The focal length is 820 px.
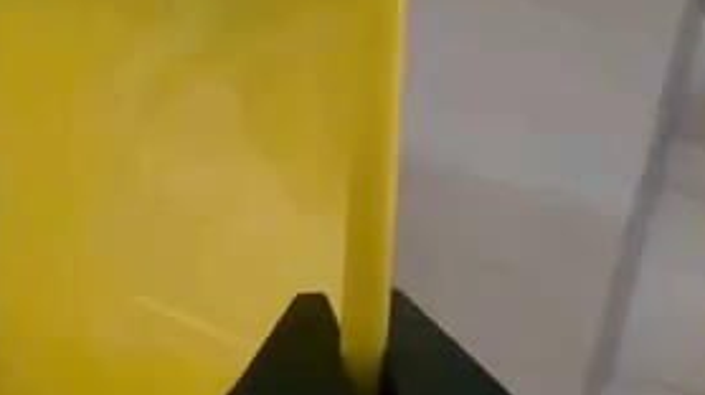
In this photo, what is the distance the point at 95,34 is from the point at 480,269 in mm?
135

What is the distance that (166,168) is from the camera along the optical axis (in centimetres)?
15.0

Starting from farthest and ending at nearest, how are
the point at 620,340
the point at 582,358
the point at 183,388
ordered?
the point at 620,340 → the point at 582,358 → the point at 183,388

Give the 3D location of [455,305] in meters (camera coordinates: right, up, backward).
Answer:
(0.028, -0.031, -0.239)

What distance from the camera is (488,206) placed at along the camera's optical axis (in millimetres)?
243

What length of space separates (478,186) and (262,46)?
11.7 cm

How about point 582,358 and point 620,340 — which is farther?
point 620,340

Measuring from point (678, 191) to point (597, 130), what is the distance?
50 mm

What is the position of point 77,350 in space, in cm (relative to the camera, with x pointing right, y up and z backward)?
(-5.7, -3.2, -16.2)

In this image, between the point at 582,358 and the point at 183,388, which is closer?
the point at 183,388

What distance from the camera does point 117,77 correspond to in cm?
14.8

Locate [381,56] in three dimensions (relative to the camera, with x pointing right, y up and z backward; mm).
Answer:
(3, 13, -79)

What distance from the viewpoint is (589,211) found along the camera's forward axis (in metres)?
0.240

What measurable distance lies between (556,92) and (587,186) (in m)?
0.029

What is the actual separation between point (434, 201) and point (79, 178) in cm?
11.8

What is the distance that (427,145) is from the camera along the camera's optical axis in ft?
0.810

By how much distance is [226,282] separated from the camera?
152 millimetres

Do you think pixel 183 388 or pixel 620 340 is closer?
pixel 183 388

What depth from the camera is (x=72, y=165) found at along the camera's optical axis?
0.154m

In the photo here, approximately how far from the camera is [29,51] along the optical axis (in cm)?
15.1

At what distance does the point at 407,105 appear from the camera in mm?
250

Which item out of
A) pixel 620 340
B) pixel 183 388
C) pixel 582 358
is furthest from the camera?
pixel 620 340

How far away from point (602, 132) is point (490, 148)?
0.031 metres
